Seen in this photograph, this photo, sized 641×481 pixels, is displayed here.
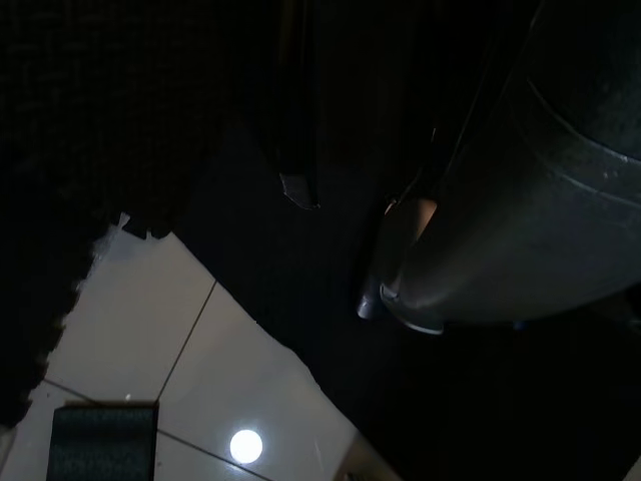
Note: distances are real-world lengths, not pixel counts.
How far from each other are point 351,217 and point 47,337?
0.461m

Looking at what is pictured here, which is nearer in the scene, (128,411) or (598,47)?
(598,47)

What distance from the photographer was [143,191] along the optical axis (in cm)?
53.0

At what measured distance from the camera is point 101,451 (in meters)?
0.529

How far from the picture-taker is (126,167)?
0.487 metres

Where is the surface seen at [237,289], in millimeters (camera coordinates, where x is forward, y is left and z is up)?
(581, 121, -64)

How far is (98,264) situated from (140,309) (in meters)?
0.092

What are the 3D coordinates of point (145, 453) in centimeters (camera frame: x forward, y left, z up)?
(53.3, 23.8, -28.4)

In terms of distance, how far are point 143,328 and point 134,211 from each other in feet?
0.549

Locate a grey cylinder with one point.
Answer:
(542, 200)

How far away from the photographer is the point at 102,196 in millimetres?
475

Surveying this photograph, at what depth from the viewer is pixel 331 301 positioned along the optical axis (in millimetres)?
588

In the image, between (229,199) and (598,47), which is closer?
(598,47)

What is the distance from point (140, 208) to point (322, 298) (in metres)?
0.283

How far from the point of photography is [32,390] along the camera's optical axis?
54.5 cm

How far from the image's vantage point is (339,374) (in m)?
0.562

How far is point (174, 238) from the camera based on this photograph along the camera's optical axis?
1.941 ft
